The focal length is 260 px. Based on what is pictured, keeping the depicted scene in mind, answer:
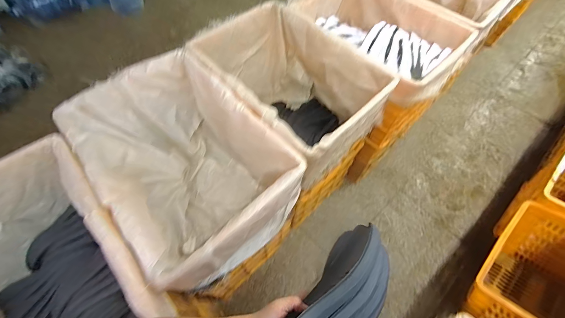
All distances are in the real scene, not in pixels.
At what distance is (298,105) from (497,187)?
1336 mm

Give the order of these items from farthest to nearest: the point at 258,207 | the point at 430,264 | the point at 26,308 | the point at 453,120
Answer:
1. the point at 453,120
2. the point at 430,264
3. the point at 26,308
4. the point at 258,207

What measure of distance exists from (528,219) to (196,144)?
54.52 inches

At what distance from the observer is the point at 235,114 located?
835mm

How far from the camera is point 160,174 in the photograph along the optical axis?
2.955ft

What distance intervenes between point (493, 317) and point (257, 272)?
38.25 inches

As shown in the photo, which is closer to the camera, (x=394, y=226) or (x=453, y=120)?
(x=394, y=226)

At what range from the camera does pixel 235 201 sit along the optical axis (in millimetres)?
1064

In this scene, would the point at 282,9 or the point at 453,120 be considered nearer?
the point at 282,9

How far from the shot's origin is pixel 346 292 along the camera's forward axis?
0.36 m

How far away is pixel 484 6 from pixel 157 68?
5.209 feet

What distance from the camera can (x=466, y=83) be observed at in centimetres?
203.5

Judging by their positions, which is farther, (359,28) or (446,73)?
(359,28)

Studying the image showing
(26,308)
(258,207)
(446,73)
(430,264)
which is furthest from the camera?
(430,264)

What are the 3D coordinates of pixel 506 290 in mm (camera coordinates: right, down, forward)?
(1031, 603, 1198)

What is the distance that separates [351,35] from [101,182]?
1.21 m

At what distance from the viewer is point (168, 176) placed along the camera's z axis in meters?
0.92

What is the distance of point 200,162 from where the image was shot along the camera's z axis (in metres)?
1.08

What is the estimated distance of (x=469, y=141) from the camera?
178.8cm

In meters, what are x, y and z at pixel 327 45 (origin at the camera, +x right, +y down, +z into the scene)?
(0.171, -0.428, 0.987)

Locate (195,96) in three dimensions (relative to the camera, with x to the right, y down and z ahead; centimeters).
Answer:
(-33.9, -24.3, 101.7)

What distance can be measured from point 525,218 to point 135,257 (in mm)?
1389

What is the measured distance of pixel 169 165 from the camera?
0.93 meters
